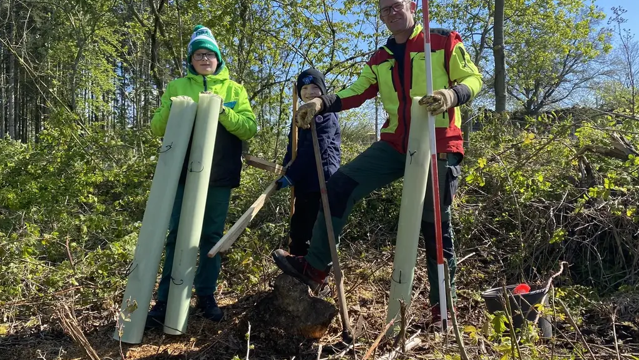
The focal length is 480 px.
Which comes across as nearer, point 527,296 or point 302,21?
point 527,296

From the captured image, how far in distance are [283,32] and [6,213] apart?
458 centimetres

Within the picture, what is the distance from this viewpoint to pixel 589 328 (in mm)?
3268

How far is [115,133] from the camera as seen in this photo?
7.46m

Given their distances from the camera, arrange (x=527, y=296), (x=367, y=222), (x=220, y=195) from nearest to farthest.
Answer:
1. (x=527, y=296)
2. (x=220, y=195)
3. (x=367, y=222)

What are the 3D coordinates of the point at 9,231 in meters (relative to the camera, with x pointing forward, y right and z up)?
(5.22, -3.32, -0.55)

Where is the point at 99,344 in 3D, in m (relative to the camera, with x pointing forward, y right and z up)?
(3.34, -1.49, -1.11)

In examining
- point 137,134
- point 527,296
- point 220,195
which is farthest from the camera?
point 137,134

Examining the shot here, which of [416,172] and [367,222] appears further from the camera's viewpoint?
[367,222]

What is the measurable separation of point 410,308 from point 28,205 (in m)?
5.16

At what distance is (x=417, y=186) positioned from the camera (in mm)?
3050

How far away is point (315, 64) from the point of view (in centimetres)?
773

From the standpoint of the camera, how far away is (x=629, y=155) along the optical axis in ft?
13.8

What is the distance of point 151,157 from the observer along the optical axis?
6898 mm

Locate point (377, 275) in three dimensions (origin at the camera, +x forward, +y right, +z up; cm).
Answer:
(441, 53, -86)

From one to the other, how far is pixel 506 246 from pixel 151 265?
3.18 meters

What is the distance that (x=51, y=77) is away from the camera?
764 centimetres

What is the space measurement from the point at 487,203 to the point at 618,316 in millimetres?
1669

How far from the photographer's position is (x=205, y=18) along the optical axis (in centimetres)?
767

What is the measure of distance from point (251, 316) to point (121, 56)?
11.2 metres

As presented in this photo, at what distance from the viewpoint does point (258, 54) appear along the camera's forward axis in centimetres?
763

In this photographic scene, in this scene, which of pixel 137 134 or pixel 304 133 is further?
pixel 137 134

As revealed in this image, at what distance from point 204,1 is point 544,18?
1159cm
